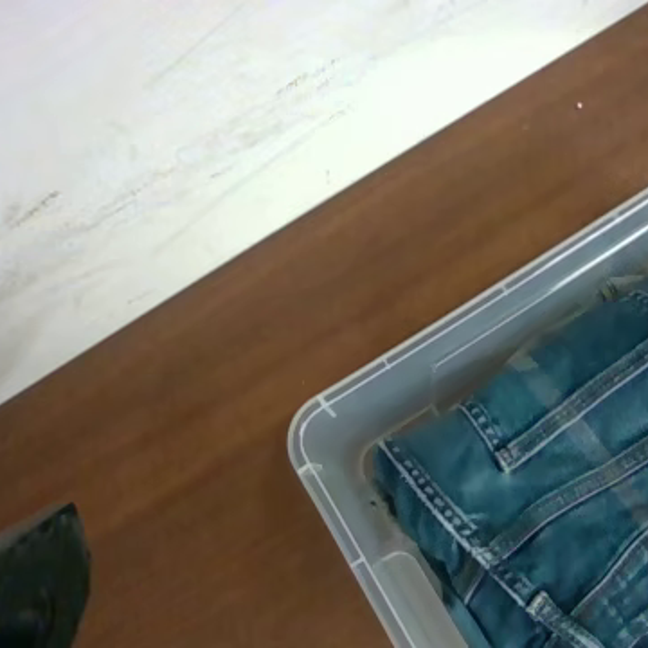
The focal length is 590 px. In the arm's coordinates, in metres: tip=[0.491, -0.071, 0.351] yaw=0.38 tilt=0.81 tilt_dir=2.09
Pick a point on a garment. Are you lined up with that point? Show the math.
Garment: pixel (630, 416)
Where the gripper would land if lowered straight down: (432, 537)
Error right in the image ≈ 0.117 m
Error up in the image ≈ 0.067 m
Image right, in the arm's axes = (cos(yaw), sin(yaw)) = (cos(0.38), sin(0.38)) = (0.929, 0.371)
Image up, in the arm's axes = (-sin(yaw), cos(yaw)) = (-0.371, 0.929)
Move = error right × image right + error up × image up = 0.117 × (0.929, 0.371) + 0.067 × (-0.371, 0.929) = (0.084, 0.106) m
New position = tip + move = (0.491, -0.071) + (0.084, 0.106) = (0.575, 0.035) m
Length of the move = √(0.084² + 0.106²) = 0.135 m
Lined up (within 0.02 m)? 0.135 ≥ 0.02, so no
